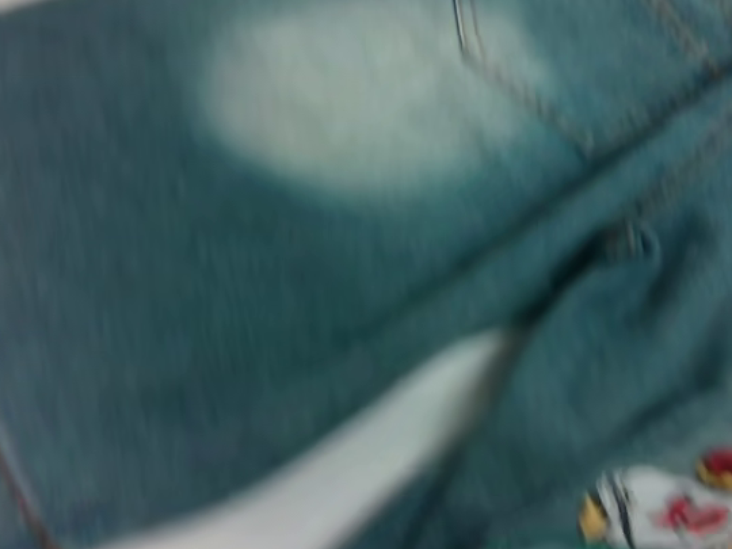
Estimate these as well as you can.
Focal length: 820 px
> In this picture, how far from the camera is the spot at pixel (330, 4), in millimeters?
About 381 mm.
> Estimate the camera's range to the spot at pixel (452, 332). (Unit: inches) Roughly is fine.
Estimated at 13 in.
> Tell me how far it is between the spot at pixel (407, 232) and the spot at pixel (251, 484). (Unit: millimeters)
Somewhere around 124 mm.
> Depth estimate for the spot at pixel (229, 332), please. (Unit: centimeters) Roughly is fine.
30 cm.
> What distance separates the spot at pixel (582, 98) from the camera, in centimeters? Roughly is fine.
Roughly 41 cm from the viewpoint.
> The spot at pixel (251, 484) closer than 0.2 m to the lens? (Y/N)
N
